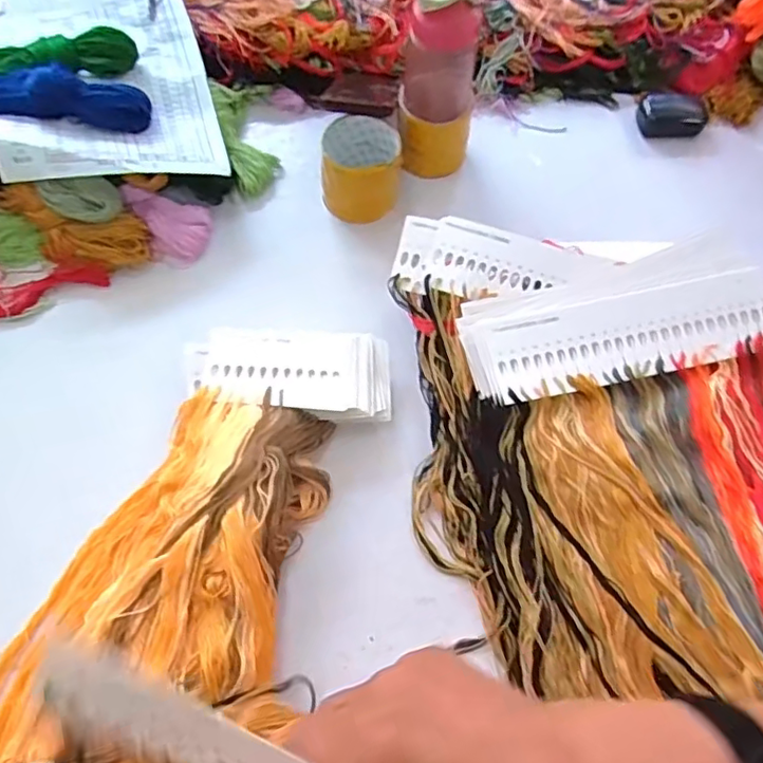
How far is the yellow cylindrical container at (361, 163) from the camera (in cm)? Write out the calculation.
Endpoints: (360, 115), (360, 224)
Physical span ~ 11.7 cm
Apparent span = 224 - 115 = 109 px
Focal length ~ 620 px
Depth = focal length * physical span / apparent span = 620 * 11.7 / 109 = 66.6 cm
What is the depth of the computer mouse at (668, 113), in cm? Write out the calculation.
Endpoints: (636, 116), (708, 114)
Physical span ~ 8.7 cm
Apparent span = sqrt((708 - 636)**2 + (116 - 114)**2) = 72 px
Depth = focal length * physical span / apparent span = 620 * 8.7 / 72 = 74.9 cm
